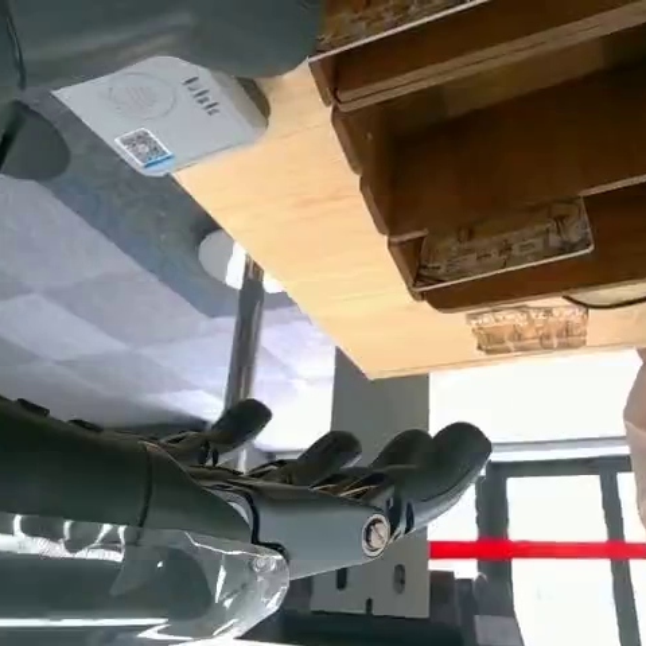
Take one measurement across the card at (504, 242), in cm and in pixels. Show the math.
Actual span ≈ 5.3 cm
Opposite edges: (419, 262), (588, 223)
Apparent span = √((588 - 419)² + (262 - 223)²) = 173 px
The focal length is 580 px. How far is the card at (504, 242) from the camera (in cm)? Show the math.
Depth = focal length × actual span / apparent span = 580 × 5.3 / 173 = 17.8 cm
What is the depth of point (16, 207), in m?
1.739
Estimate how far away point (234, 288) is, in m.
2.055
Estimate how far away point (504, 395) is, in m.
2.665
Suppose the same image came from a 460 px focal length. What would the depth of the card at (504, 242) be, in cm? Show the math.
Depth = focal length × actual span / apparent span = 460 × 5.3 / 173 = 14.1 cm
